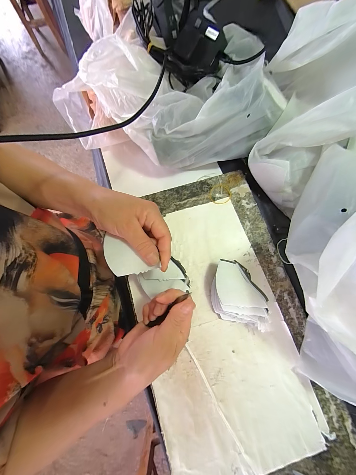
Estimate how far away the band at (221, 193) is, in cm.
37.6
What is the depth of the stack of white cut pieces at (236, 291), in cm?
30.5
